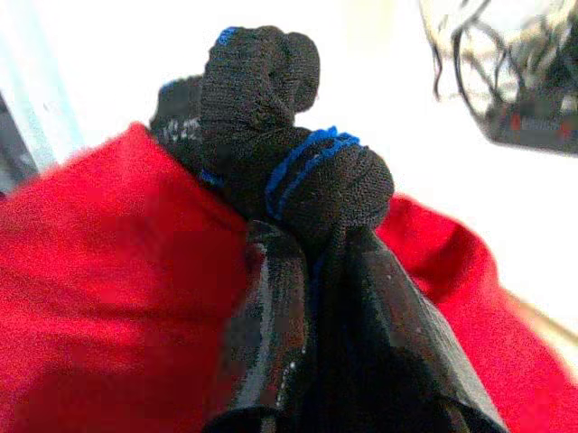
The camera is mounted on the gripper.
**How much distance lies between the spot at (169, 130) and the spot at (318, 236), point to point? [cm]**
roughly 7.0 centimeters

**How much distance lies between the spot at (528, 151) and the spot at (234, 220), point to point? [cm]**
roughly 42.2 centimeters

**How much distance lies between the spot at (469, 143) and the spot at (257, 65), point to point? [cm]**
roughly 39.1 centimeters

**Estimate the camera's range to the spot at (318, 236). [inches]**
roughly 3.3 inches

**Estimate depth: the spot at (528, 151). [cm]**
roughly 40.9 centimeters

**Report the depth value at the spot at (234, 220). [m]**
roughly 0.110 meters

